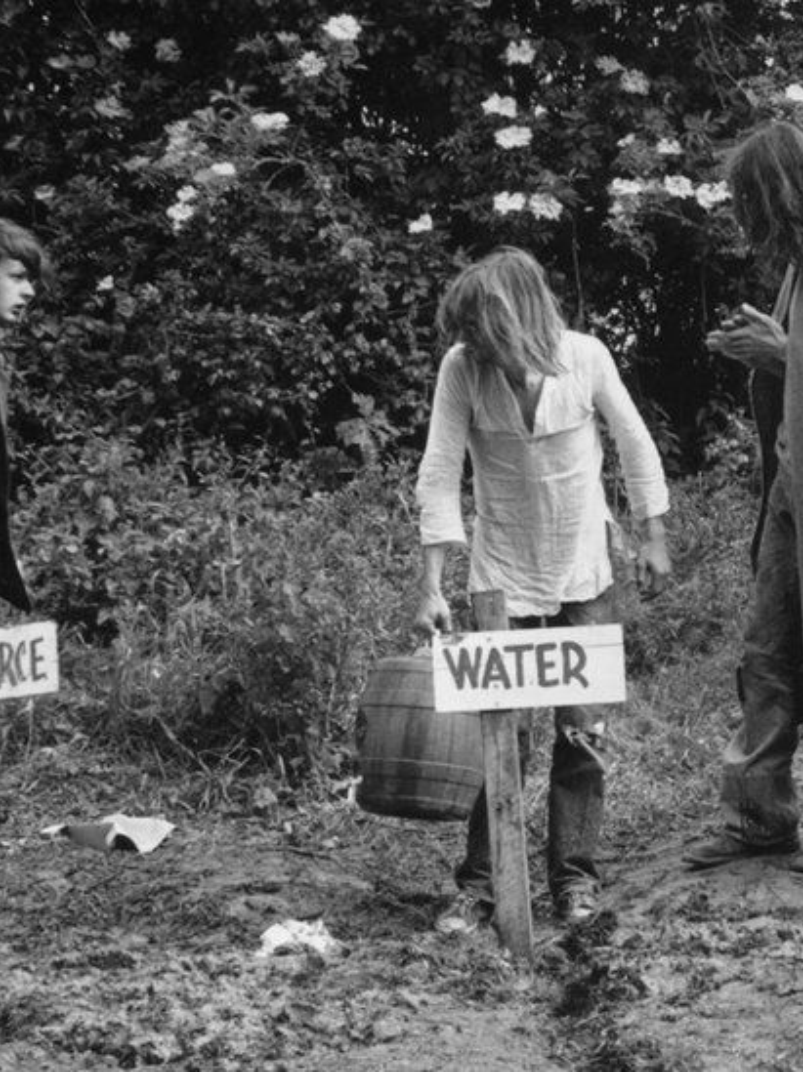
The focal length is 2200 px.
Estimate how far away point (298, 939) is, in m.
5.824
